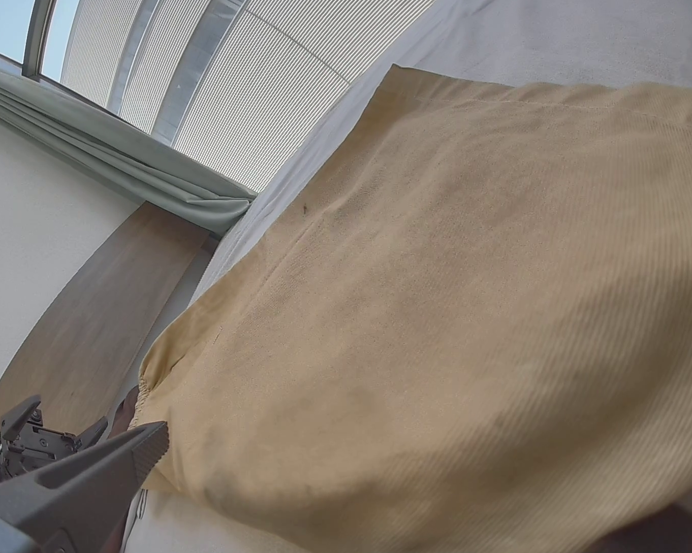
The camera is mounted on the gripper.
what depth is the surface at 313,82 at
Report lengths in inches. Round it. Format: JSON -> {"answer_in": 36}
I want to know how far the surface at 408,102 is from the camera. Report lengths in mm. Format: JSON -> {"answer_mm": 152}
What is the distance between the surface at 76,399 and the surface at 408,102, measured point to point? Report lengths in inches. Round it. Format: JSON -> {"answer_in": 42}
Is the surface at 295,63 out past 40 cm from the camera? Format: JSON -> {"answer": true}
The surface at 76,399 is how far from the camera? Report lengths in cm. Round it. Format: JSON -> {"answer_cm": 50}
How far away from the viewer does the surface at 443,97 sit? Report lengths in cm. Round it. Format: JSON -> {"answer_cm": 14}
